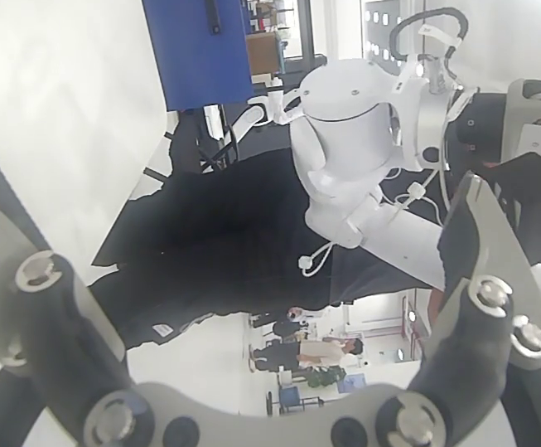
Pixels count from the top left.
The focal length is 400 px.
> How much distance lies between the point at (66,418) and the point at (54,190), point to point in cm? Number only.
29.3
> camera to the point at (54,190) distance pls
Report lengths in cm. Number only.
31.6
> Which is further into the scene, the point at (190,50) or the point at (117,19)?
point at (190,50)
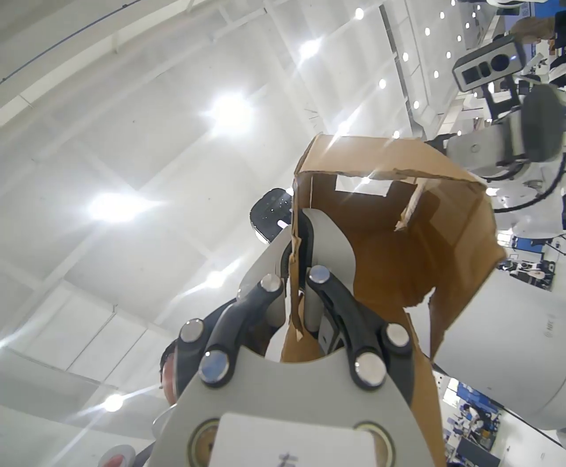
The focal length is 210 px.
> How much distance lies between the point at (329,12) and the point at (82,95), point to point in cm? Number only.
442.6
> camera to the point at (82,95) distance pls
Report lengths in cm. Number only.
273.2
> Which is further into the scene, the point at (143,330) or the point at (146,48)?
point at (143,330)
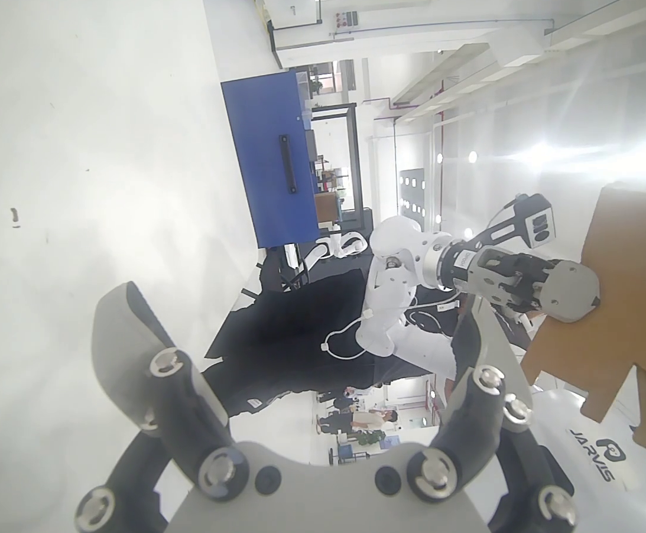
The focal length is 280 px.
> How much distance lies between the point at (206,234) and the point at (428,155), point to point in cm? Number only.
785.3
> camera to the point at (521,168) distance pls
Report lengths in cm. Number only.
520.7
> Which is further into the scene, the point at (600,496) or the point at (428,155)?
point at (428,155)
